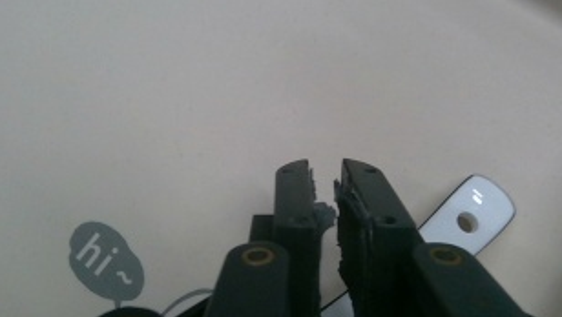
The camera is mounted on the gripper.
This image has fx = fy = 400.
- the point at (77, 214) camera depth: 14 cm
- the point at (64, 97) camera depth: 16 cm
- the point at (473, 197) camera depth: 12 cm
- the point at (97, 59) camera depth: 16 cm
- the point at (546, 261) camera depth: 12 cm
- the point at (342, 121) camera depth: 14 cm
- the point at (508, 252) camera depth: 12 cm
